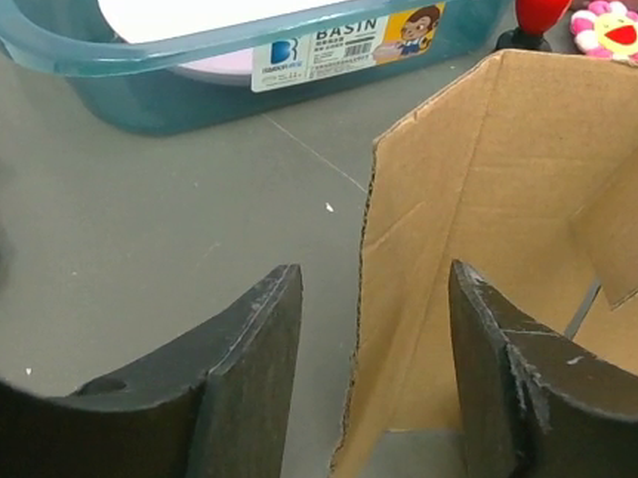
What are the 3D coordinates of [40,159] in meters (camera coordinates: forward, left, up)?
(0.347, 0.161, 0.047)

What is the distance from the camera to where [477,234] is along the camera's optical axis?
181mm

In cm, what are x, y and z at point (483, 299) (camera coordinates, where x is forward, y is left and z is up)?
(11.3, -3.3, -1.2)

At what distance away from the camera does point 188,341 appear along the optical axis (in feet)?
0.320

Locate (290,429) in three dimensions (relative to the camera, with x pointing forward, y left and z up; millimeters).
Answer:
(266, 12, -85)

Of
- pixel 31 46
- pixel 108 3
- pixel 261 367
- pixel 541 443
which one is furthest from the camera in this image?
pixel 108 3

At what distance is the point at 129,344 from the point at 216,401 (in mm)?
224

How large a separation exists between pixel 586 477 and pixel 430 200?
0.105 m

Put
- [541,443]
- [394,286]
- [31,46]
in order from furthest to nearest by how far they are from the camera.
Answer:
[31,46], [394,286], [541,443]

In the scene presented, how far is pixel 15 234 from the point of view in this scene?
0.319 meters

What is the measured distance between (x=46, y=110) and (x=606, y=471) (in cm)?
38.7

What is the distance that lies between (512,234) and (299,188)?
17.6 cm

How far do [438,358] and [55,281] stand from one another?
0.196 metres

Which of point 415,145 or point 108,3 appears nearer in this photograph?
point 415,145

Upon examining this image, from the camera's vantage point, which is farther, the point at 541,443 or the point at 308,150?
the point at 308,150

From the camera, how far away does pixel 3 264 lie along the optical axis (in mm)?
309

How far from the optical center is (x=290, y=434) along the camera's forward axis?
0.264m

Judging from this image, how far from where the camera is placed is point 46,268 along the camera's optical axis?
0.308 meters

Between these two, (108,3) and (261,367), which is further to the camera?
(108,3)

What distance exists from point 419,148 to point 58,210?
255 millimetres

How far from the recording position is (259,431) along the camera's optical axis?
105 millimetres

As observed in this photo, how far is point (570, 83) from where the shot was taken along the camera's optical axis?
148 mm

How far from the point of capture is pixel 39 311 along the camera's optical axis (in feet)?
0.968
